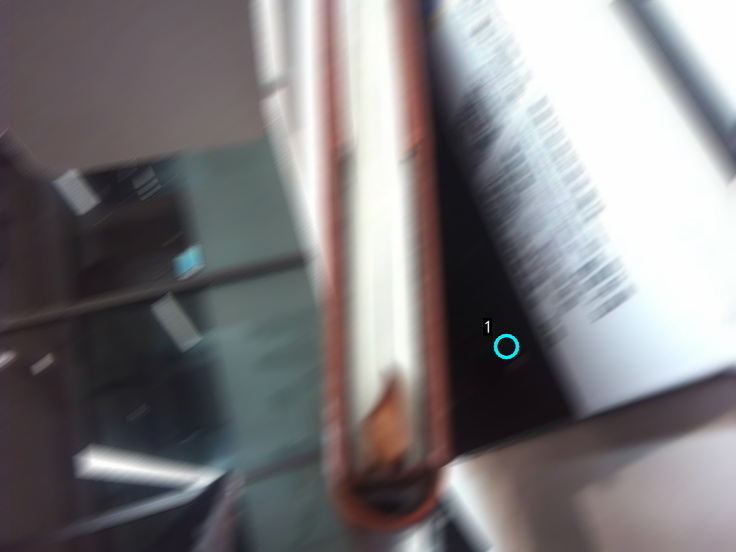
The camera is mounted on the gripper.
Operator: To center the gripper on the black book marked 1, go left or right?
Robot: right
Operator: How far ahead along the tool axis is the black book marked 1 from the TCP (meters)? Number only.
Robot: 0.058
